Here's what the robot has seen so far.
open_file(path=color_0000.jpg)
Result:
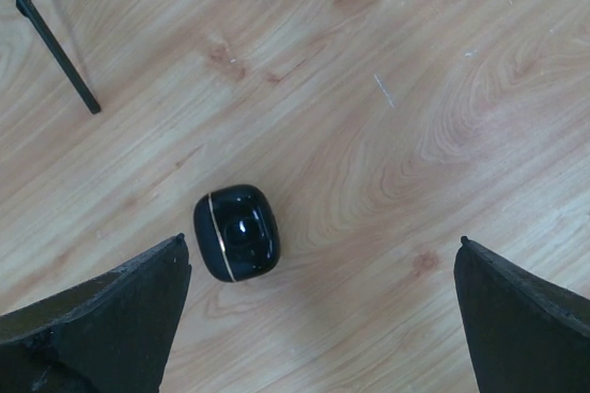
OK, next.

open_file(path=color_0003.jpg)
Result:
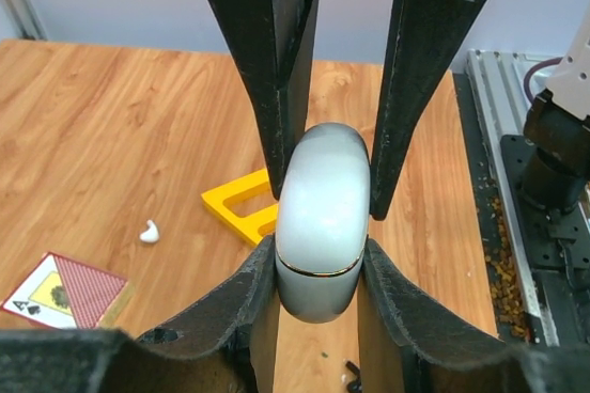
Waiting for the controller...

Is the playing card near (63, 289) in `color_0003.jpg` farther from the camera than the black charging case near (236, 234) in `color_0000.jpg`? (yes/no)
yes
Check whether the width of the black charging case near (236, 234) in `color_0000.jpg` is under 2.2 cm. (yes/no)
no
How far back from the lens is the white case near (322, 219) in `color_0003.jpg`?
11 cm
